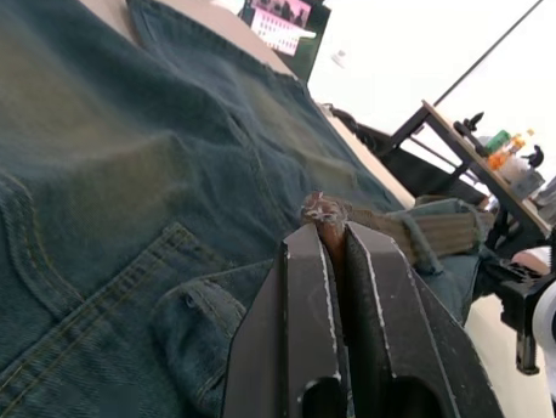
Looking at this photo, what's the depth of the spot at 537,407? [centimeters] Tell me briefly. Close to 36 cm.
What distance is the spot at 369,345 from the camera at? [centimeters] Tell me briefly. 7 cm from the camera.
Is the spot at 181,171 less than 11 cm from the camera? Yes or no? No
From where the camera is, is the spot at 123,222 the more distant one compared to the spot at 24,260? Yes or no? Yes
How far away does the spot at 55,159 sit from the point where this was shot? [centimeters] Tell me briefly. 21 cm.
